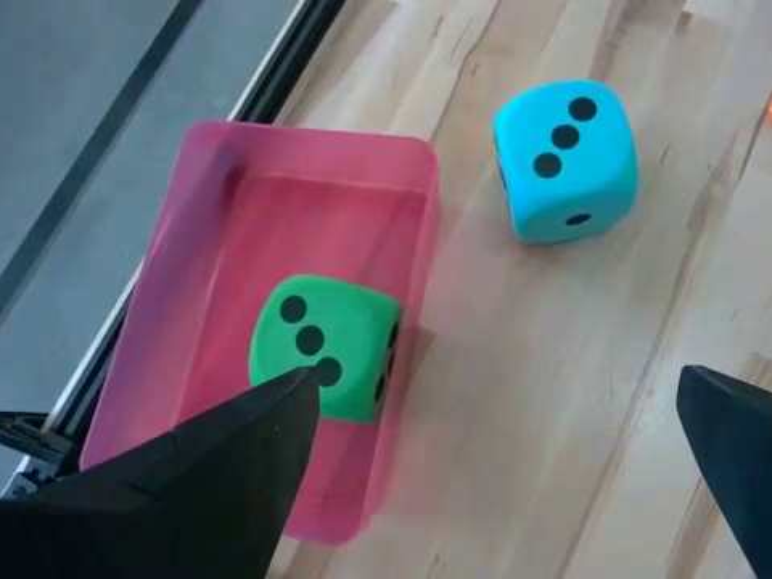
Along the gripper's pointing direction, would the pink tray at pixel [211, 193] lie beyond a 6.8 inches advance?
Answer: yes
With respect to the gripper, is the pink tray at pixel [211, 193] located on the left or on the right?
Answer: left
